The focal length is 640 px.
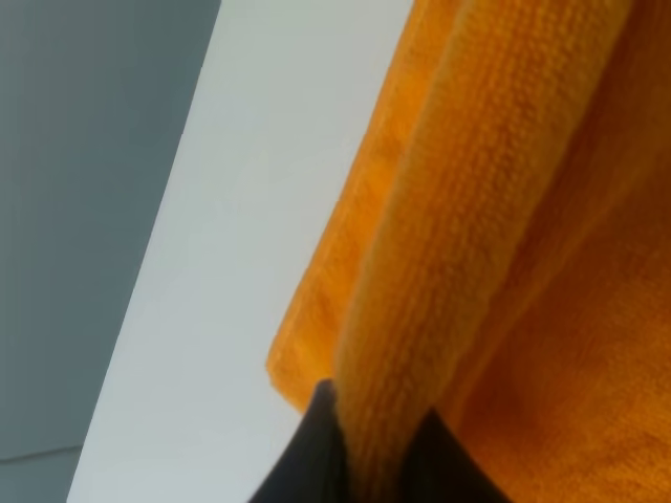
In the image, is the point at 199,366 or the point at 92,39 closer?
the point at 199,366

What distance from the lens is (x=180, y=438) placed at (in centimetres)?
31.1

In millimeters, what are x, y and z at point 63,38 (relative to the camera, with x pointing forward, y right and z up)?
(374, -158, 122)

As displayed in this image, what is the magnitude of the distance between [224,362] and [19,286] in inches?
8.31

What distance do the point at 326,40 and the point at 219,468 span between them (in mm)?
196

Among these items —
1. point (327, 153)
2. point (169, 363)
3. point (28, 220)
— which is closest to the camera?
point (327, 153)

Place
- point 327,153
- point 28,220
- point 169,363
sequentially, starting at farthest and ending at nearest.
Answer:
point 28,220 → point 169,363 → point 327,153

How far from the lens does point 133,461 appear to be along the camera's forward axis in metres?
0.33

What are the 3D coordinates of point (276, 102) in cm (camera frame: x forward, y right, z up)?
(28.4, -2.6, 6.5)

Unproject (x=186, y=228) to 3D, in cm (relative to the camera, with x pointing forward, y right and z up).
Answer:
(31.7, -7.4, 1.0)

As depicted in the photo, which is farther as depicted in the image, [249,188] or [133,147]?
[133,147]

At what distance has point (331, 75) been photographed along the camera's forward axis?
26.5 cm

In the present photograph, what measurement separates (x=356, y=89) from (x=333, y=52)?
0.02 metres

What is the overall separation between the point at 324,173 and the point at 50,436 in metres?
0.36

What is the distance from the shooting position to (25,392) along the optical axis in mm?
464

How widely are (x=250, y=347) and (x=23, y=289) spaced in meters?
0.23

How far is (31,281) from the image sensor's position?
434 mm

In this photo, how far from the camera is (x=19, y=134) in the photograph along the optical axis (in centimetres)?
39.0

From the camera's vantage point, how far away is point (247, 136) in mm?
294

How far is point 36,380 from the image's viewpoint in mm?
465

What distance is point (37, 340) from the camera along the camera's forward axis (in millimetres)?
453

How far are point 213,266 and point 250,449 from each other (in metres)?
0.09
